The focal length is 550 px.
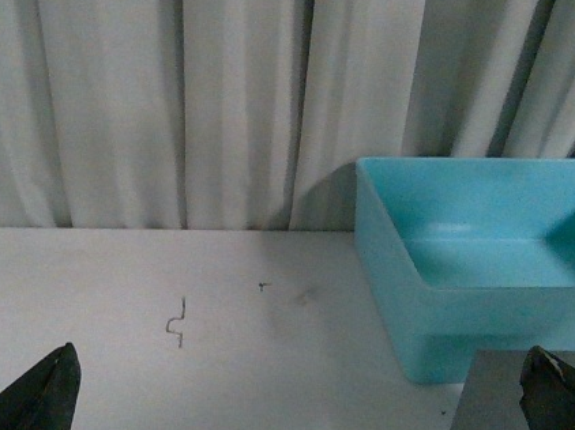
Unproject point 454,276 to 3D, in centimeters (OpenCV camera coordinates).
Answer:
(17.5, 6.6, 58.7)

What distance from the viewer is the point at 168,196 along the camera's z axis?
615 mm

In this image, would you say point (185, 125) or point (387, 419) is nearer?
point (387, 419)

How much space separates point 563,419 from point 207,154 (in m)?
0.514

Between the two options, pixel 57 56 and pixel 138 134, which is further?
pixel 138 134

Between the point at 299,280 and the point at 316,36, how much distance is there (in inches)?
9.42

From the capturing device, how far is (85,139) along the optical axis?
0.557 metres

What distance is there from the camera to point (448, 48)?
1.823ft

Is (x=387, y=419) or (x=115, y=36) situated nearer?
(x=387, y=419)

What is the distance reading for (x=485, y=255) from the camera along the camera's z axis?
62.9 cm

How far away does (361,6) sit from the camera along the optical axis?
49.6 centimetres

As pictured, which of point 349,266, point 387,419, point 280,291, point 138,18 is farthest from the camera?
point 349,266

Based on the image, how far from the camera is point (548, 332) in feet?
1.385

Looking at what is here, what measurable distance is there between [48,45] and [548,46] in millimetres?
482

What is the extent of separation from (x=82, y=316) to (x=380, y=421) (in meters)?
0.284

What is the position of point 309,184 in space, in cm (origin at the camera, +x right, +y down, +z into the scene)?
(2.4, -3.4, 61.3)

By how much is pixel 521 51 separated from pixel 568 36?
1.62 inches

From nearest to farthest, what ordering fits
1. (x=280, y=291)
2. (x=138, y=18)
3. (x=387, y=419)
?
(x=387, y=419)
(x=138, y=18)
(x=280, y=291)

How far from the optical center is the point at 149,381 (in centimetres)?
43.2

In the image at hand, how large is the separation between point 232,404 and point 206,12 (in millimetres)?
340

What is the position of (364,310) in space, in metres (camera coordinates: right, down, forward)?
(0.073, 0.093, 0.528)

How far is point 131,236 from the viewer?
62.2 centimetres

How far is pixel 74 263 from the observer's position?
56.9 centimetres
